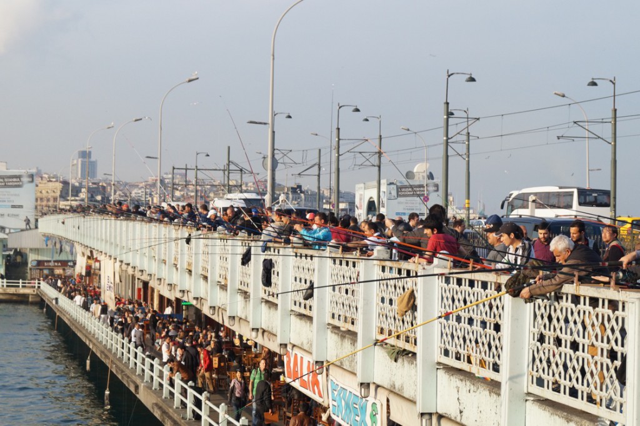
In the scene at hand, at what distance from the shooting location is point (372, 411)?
10500mm

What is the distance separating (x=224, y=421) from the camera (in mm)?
16641

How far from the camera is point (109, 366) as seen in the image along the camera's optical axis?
1230 inches

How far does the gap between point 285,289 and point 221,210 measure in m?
19.4

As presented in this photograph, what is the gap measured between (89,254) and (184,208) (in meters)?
37.1

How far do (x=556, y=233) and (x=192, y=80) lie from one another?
73.3 feet

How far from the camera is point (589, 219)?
388 inches

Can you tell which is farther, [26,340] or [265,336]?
[26,340]

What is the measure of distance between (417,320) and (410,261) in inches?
28.0

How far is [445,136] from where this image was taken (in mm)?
22703

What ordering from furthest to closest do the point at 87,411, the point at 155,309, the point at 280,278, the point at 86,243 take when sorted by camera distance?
the point at 86,243 → the point at 155,309 → the point at 87,411 → the point at 280,278

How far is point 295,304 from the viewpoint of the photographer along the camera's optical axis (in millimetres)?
13867

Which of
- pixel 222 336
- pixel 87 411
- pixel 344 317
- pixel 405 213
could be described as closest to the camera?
pixel 344 317

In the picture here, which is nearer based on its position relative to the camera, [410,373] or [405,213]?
[410,373]

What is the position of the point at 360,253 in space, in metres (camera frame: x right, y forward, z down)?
(0.52, 11.01, 0.53)

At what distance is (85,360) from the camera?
4200 cm

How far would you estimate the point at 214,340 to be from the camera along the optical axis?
22562 mm

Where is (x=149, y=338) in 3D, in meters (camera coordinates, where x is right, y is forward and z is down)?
(-6.14, 30.41, 4.50)

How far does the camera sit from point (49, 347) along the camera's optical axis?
4766 cm

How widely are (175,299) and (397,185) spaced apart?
24.4 m

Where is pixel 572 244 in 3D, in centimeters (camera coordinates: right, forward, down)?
(206, 689, 26)

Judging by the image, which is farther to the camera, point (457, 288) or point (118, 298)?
point (118, 298)

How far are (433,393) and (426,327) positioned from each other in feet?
2.24
